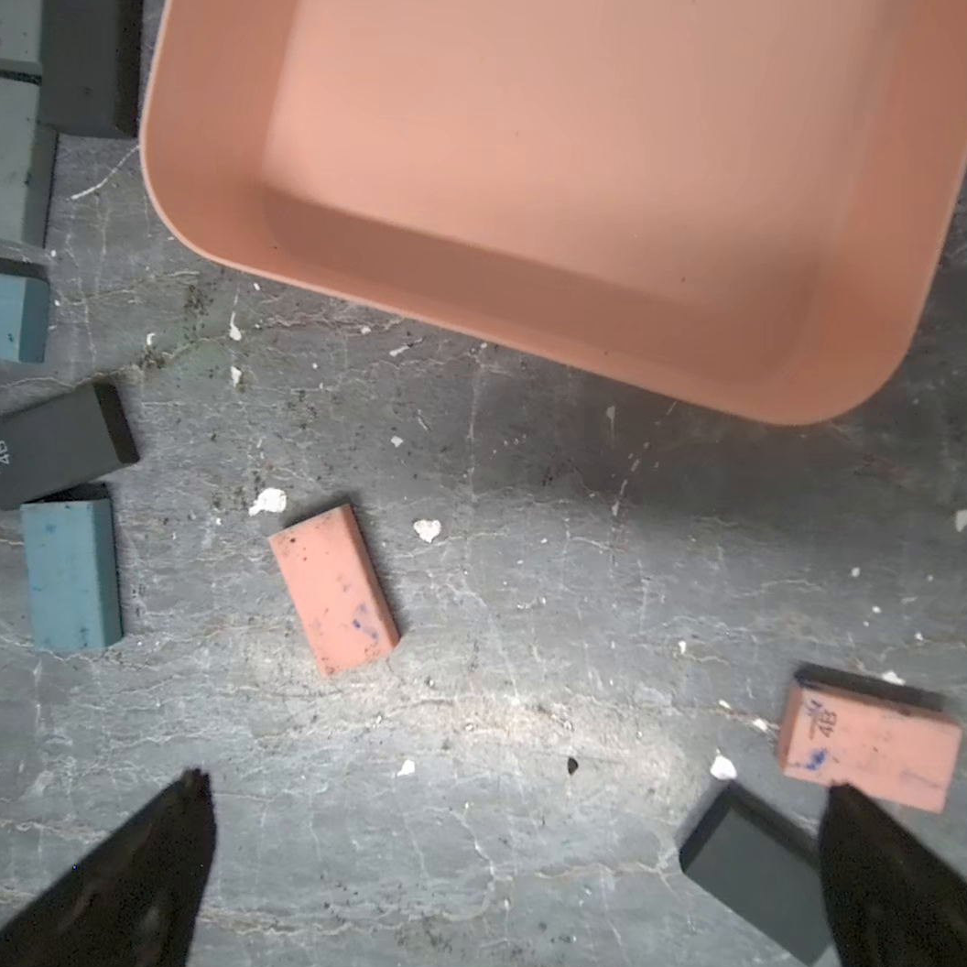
I'm curious how long the pink eraser seen at (331, 602) is.
Answer:
44 millimeters
For a two-finger grasp, how wide is the pink eraser seen at (331, 602)?
Answer:
27 millimeters
What distance separates the pink eraser seen at (331, 602) from the camera?
Answer:
186 millimeters
In this picture, how far from the camera is the black eraser seen at (750, 873)?
Answer:
181 millimeters
Find the distance between the storage box seen at (207, 147) and the pink eraser seen at (331, 602).
Answer:
122 millimeters
